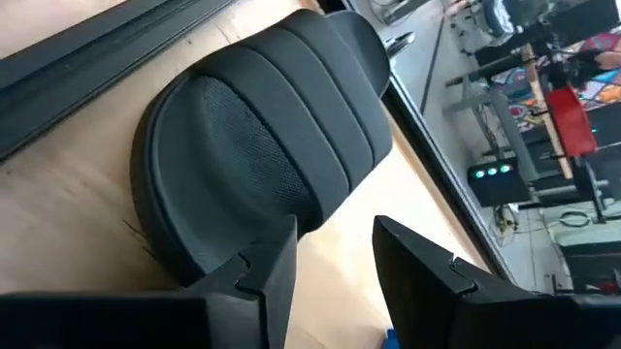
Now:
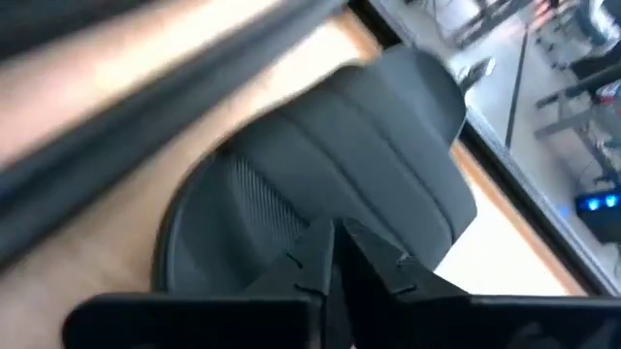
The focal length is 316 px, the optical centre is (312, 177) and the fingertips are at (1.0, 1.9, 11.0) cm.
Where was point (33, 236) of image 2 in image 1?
[23, 141]
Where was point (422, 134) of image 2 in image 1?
[359, 78]
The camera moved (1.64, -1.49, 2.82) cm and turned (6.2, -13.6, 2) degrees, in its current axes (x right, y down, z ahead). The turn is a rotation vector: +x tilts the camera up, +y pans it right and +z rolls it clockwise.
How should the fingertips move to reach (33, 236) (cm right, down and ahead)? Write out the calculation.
Same point in image 1: (23, 141)
Lens distortion: small
Without the rotation = (23, 141) rotated by (-6.2, 13.6, -2) degrees = (138, 186)
Shift in x = 138 - 33 = 105 px
Pixels from centre = 138 - 312 = -174 px
Depth = (focal length * move right - pixels from centre * move ahead) / shift = (316 * 1.64 - (-174) * 2.82) / 105 = (518.24 - (-490.68)) / 105 = 1008.92 / 105 = 9.6 cm
Right of the camera = (x - centre x) * depth / focal length = (33 - 312) * 9.6 / 316 = -8.5 cm
Down from the camera = (y - centre y) * depth / focal length = (236 - 177) * 9.6 / 316 = 1.8 cm
From the fingertips = (right, down, depth) - fingertips = (-8.5, 1.8, 9.6) - (1.0, 1.9, 11.0) = (-9.5, -0.1, -1.4) cm
Would closing now pinch that exact spot? no
